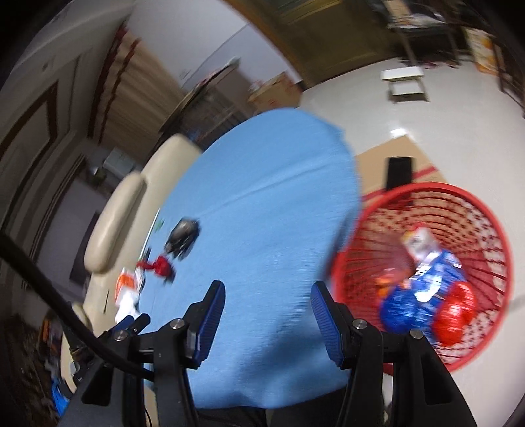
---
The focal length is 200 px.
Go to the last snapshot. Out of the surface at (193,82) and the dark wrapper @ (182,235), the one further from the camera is the surface at (193,82).
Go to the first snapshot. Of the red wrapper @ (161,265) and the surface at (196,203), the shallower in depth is the red wrapper @ (161,265).
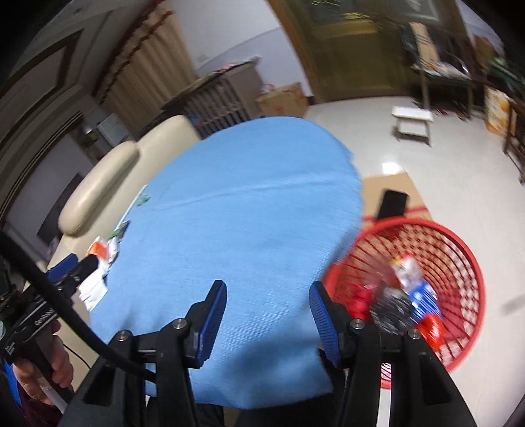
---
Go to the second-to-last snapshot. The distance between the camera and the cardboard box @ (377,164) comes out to 16.2 inches.
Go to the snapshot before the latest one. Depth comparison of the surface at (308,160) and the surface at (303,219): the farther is the surface at (308,160).
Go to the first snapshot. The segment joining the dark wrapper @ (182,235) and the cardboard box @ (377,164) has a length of 18.9 inches.
